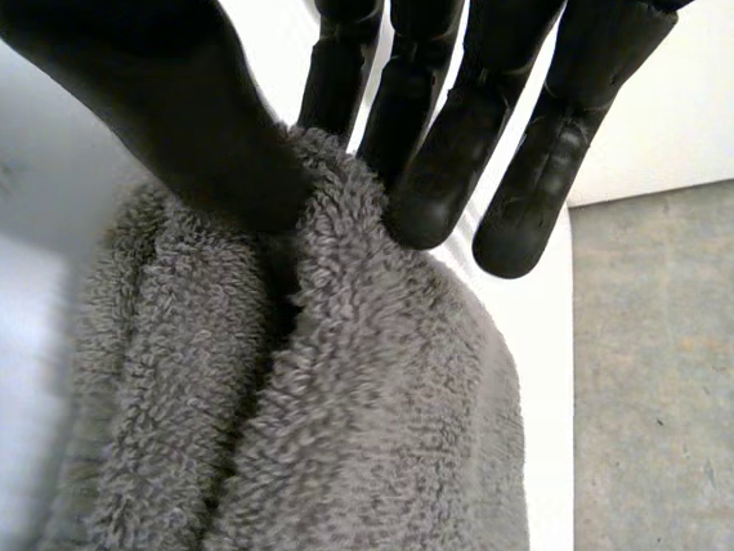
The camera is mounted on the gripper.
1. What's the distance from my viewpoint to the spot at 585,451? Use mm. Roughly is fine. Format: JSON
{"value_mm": 645}
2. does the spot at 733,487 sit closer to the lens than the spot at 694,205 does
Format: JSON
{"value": true}
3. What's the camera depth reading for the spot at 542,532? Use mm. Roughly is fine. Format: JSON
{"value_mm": 509}
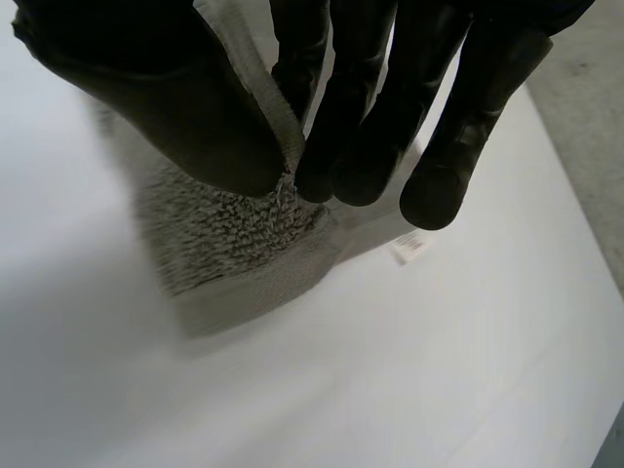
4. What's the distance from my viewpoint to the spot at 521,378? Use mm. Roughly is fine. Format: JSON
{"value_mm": 390}
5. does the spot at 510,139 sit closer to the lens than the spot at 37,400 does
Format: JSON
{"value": false}
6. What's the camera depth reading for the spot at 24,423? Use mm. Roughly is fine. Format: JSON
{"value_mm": 171}
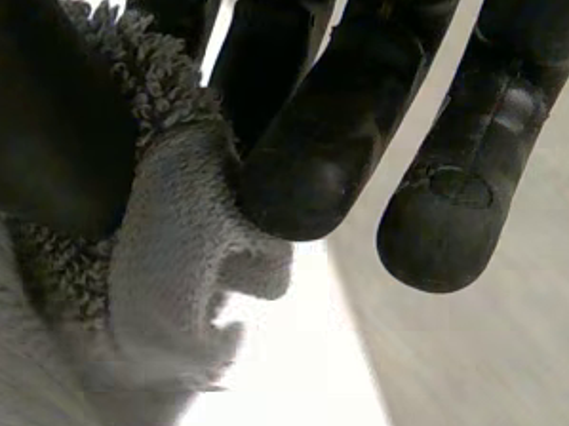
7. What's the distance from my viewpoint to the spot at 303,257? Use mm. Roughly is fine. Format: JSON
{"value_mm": 643}
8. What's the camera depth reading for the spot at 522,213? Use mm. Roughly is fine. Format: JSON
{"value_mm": 658}
